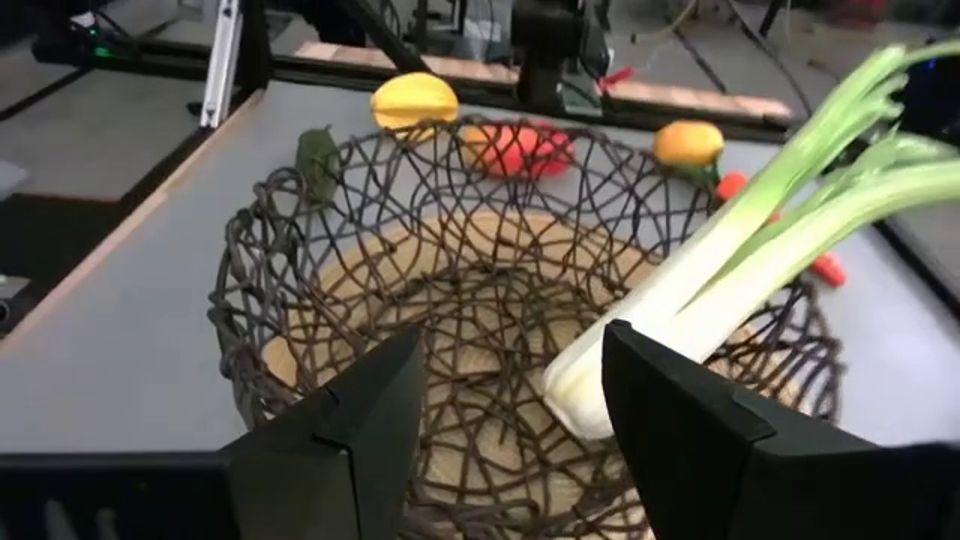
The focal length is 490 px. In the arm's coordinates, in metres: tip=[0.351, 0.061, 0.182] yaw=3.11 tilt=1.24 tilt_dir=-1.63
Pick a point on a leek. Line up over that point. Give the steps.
Leek: at (744, 255)
Going straight down, the gripper lands: below the picture
Gap right in the picture ~ 0.144 m
Gap up in the picture ~ 0.137 m
Picture right, in the arm's axes = (cos(yaw), sin(yaw)) = (cos(3.11), sin(3.11)) = (-1.000, 0.032)
Picture up, in the arm's axes = (-sin(yaw), cos(yaw)) = (-0.032, -1.000)
Move = gap right * picture right + gap up * picture up = 0.144 * (-1.000, 0.032) + 0.137 * (-0.032, -1.000) = (-0.148, -0.132) m
Goal = tip + move = (0.351, 0.061) + (-0.148, -0.132) = (0.203, -0.071) m
Distance to move = sqrt((-0.148)**2 + (-0.132)**2) = 0.198 m
Lined up before moving (within 0.02 m)? 0.198 >= 0.02, so no
